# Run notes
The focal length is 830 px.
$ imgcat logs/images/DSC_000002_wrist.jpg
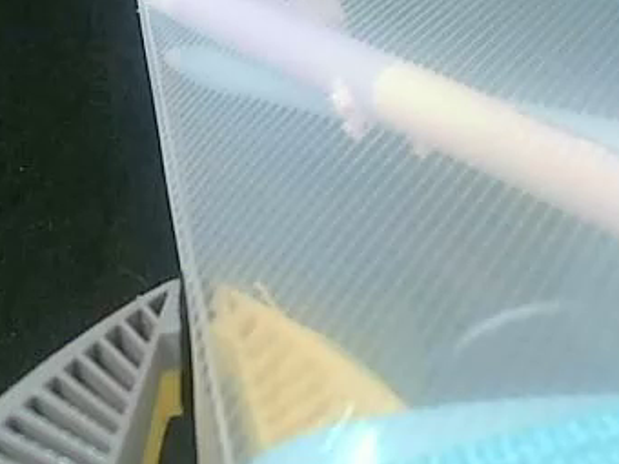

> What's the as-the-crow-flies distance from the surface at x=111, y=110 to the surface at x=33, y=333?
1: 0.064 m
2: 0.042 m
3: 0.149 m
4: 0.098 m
1
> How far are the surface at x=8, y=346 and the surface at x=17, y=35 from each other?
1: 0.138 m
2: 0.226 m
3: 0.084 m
3
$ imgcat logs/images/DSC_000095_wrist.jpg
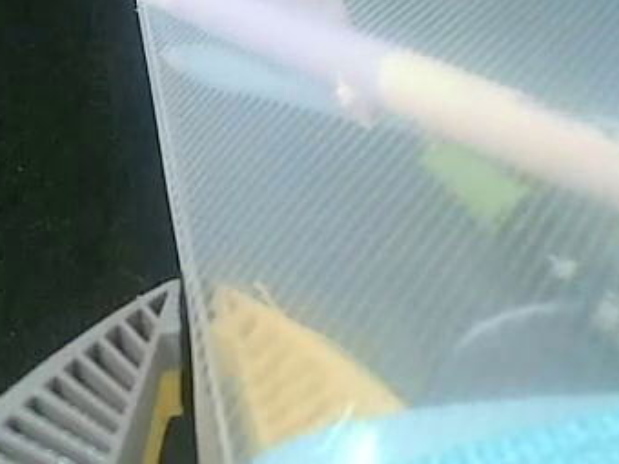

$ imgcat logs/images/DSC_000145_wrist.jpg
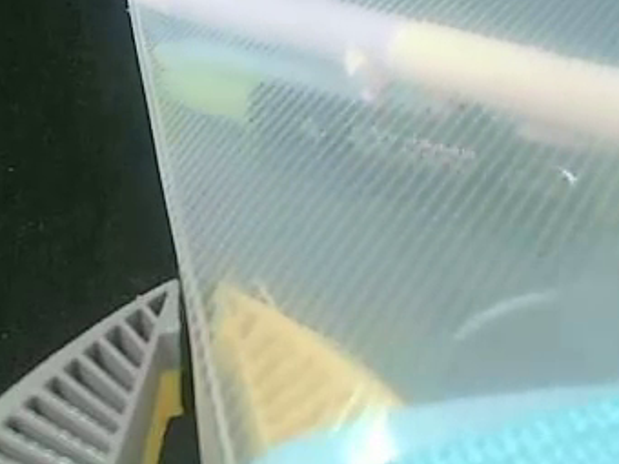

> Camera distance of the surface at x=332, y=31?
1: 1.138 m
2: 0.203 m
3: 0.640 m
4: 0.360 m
2
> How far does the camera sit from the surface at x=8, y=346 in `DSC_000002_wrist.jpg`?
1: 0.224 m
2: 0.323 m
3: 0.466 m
1
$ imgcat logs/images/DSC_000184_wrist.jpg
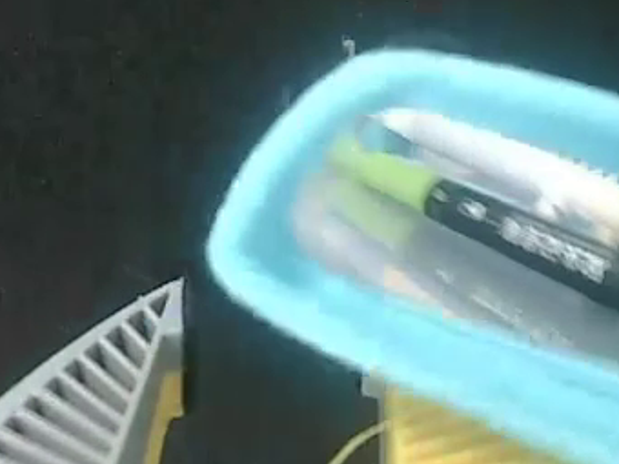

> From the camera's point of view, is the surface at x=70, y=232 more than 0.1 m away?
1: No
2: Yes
2
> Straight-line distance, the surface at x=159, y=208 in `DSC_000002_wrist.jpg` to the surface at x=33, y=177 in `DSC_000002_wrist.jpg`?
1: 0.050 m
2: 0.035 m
2
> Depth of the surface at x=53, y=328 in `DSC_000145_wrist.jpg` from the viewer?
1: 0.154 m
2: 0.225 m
2
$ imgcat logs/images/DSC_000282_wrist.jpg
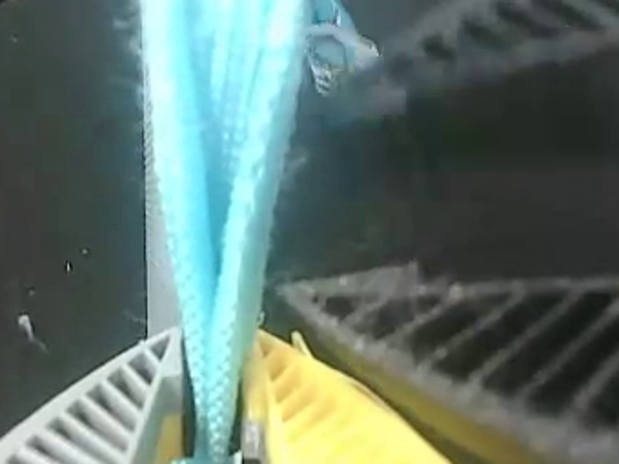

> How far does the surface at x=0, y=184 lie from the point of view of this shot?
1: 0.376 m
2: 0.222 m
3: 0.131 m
1
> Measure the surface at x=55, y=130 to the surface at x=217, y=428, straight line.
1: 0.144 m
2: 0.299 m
2
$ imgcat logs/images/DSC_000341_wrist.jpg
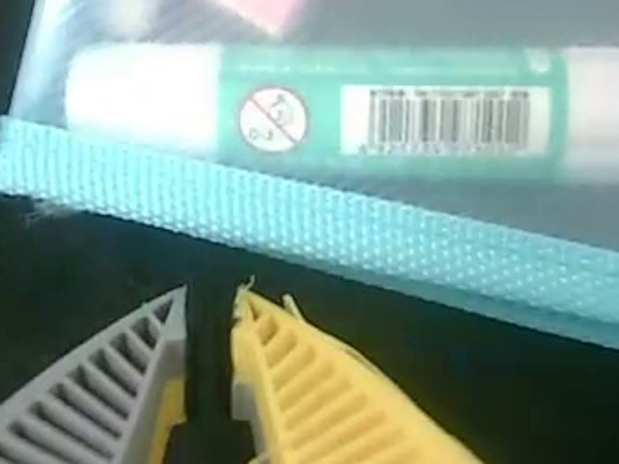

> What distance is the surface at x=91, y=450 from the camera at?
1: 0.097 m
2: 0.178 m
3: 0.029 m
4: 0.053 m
1
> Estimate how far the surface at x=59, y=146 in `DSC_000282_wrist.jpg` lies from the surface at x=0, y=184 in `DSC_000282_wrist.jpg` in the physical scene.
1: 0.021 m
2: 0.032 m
2
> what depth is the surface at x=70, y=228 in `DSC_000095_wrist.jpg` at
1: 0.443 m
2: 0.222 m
2
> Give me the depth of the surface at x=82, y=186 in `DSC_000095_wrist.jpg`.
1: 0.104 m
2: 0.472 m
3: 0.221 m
3
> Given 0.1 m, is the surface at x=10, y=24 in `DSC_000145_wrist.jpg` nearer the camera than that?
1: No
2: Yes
1
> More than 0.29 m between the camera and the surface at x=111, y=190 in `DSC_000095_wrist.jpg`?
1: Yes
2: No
2
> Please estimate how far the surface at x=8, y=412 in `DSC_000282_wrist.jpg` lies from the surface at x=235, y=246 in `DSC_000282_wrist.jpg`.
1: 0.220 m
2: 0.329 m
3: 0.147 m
1
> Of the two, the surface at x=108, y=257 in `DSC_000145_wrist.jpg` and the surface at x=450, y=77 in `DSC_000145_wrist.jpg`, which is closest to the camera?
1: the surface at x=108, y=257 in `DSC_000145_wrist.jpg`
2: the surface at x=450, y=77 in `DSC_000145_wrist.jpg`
2
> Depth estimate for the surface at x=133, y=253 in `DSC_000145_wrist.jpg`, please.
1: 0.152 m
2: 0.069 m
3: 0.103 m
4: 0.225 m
4
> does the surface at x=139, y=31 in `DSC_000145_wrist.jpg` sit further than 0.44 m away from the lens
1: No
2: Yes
1
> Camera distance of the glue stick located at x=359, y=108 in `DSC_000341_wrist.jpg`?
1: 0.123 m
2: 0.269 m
1
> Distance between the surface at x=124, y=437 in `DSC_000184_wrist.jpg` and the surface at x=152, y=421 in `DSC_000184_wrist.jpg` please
0.011 m
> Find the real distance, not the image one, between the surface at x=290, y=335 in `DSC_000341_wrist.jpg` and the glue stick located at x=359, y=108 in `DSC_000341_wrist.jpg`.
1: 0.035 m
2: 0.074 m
1
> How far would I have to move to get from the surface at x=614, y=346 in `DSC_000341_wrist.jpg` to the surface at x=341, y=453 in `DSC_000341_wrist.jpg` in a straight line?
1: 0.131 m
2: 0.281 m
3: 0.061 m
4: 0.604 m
3
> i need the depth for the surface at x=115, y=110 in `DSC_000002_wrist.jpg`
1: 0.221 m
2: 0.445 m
1
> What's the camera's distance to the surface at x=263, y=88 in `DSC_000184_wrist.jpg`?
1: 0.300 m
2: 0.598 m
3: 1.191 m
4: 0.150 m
1
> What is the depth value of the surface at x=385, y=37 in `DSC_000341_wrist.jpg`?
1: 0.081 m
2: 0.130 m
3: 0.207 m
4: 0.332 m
2
